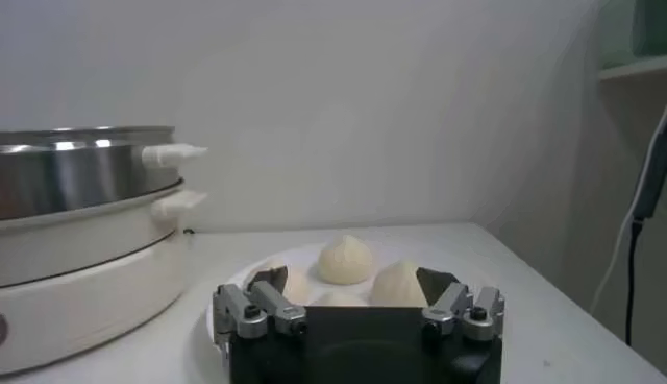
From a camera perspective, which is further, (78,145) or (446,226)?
(446,226)

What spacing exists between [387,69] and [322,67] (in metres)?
0.121

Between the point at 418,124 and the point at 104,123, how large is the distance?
0.610 meters

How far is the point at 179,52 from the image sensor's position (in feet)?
2.132

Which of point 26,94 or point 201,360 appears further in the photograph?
point 26,94

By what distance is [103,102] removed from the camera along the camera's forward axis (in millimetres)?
660

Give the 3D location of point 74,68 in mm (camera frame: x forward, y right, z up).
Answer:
(645, -495, 240)

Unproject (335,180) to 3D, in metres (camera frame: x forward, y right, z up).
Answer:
(0.691, -0.005, 0.032)

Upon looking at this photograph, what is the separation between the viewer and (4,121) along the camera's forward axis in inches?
26.42

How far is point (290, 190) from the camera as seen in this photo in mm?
698

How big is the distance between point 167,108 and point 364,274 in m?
0.507

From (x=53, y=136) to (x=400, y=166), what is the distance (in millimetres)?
534

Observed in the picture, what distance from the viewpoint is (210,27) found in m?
0.640

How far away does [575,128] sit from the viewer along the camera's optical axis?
0.654 metres

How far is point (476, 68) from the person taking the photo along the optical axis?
639mm

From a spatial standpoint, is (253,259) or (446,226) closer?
(253,259)

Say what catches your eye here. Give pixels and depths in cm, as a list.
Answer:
- steamer [72, 240]: 30.9 cm

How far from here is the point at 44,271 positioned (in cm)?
29.9
